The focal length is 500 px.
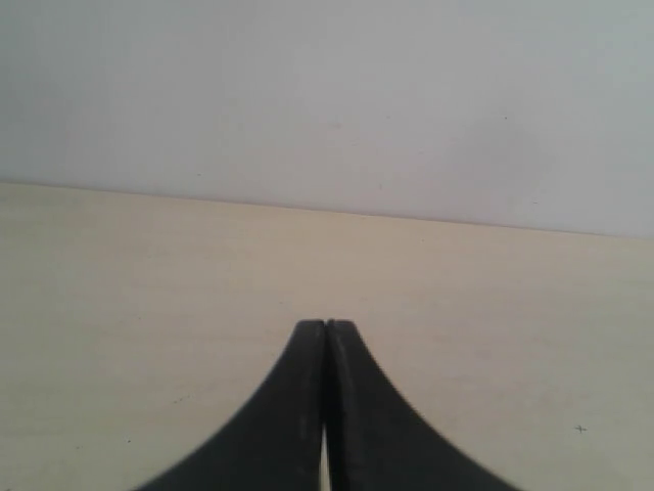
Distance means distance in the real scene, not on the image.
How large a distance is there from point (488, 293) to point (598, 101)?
314 millimetres

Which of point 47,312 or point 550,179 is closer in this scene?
point 47,312

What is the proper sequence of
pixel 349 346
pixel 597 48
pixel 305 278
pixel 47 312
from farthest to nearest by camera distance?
pixel 597 48, pixel 305 278, pixel 47 312, pixel 349 346

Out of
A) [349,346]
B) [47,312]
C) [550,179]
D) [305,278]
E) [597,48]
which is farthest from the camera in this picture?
[550,179]

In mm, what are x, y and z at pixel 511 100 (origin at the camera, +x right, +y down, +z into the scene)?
(243, -159, 661)

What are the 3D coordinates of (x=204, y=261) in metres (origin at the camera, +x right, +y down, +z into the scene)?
(-0.129, 0.041, 0.539)

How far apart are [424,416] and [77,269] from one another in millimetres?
347

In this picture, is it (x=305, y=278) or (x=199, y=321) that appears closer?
(x=199, y=321)

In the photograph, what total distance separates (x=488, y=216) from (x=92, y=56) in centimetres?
56.8

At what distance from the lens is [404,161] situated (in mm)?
691

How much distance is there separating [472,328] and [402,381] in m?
0.120

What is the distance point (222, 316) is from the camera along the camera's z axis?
1.515ft

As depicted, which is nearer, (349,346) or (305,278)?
(349,346)

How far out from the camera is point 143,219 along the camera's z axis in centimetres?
60.0

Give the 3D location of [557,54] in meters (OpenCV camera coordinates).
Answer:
(0.290, -0.210, 0.635)

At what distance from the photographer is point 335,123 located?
0.652 m

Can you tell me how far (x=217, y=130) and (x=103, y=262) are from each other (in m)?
0.221

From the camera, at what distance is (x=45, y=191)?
2.047 ft

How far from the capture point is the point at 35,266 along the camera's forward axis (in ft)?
1.587

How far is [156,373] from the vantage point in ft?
1.271

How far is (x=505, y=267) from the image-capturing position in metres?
0.639

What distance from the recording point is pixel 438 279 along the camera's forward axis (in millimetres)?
583
